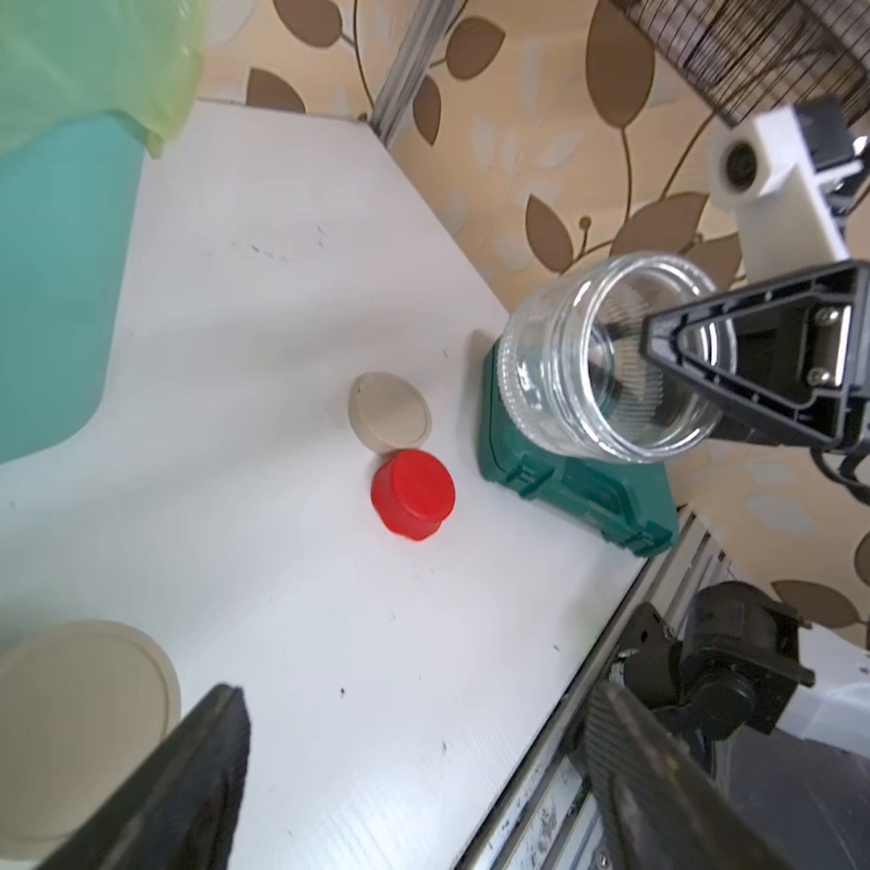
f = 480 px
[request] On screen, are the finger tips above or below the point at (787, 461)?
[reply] Below
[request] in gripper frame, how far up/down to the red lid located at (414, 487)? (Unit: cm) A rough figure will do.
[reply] Down 13 cm
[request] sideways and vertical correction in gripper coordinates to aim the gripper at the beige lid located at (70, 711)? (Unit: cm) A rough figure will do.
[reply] Left 14 cm, down 10 cm
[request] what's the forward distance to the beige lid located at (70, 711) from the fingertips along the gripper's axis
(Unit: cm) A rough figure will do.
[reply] 7 cm
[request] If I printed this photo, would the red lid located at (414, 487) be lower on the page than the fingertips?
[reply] No
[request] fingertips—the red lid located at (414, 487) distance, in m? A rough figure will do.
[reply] 0.31 m
